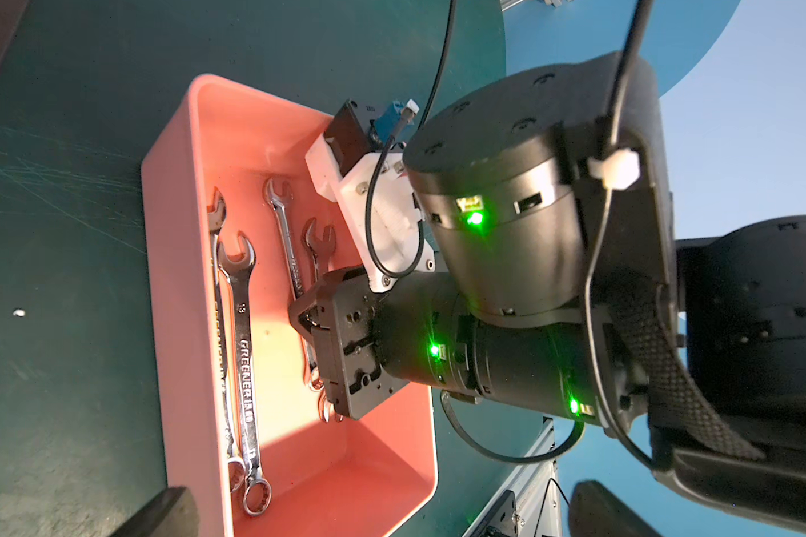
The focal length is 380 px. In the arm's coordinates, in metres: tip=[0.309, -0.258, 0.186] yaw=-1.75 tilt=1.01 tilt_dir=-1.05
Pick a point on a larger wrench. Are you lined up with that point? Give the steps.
Larger wrench: at (279, 201)
Where the gripper would land if it went straight down: (205, 406)
Offset right in the image ~ 0.082 m
Offset up in the image ~ 0.106 m
Image right, in the arm's axes = (cos(yaw), sin(yaw)) = (cos(-1.75), sin(-1.75)) = (-0.178, -0.984)
Image up, in the arm's axes = (-sin(yaw), cos(yaw)) = (0.984, -0.178)
Move = offset right * image right + offset up * image up = 0.082 * (-0.178, -0.984) + 0.106 * (0.984, -0.178) = (0.090, -0.100) m
Target = tip + move = (0.309, -0.258) + (0.090, -0.100) = (0.399, -0.358) m
Distance to move = sqrt(0.090**2 + (-0.100)**2) = 0.135 m
Lined up (within 0.02 m)? 0.135 >= 0.02, so no
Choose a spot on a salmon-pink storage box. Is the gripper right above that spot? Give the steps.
Salmon-pink storage box: at (352, 475)
Where the gripper would land if it went straight down: (205, 406)
Offset right in the image ~ 0.141 m
Offset up in the image ~ -0.082 m
Image right, in the arm's axes = (cos(yaw), sin(yaw)) = (cos(-1.75), sin(-1.75)) = (-0.178, -0.984)
Image up, in the arm's axes = (-sin(yaw), cos(yaw)) = (0.984, -0.178)
Move = offset right * image right + offset up * image up = 0.141 * (-0.178, -0.984) + (-0.082) * (0.984, -0.178) = (-0.106, -0.124) m
Target = tip + move = (0.309, -0.258) + (-0.106, -0.124) = (0.203, -0.382) m
Distance to move = sqrt((-0.106)**2 + (-0.124)**2) = 0.163 m
Lined up (within 0.02 m)? 0.163 >= 0.02, so no
